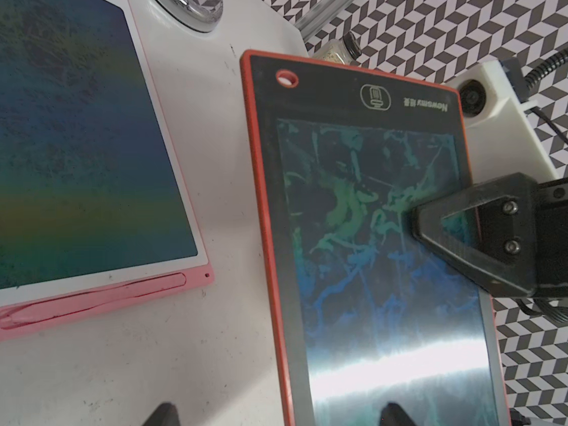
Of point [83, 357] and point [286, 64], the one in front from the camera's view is point [286, 64].
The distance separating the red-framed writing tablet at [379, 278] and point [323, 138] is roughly 7.0 cm.
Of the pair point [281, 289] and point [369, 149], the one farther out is point [369, 149].
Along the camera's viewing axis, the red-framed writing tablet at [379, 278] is 17.1 cm out.
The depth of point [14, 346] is 16.5 cm.
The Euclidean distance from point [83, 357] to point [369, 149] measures 19.9 cm.
